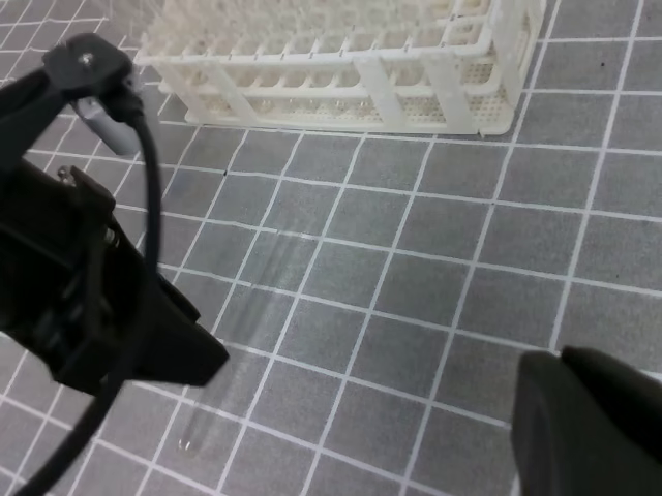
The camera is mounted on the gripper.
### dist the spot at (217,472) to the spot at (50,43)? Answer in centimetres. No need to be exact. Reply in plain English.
The straight-line distance between the spot at (217,472) and the spot at (50,43) is 49 centimetres.

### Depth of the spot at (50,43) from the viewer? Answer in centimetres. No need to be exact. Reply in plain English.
Along the camera's viewing axis, the spot at (50,43) is 63 centimetres out.

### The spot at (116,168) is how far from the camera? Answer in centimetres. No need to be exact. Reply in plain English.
From where the picture was taken, the spot at (116,168) is about 49 centimetres away.

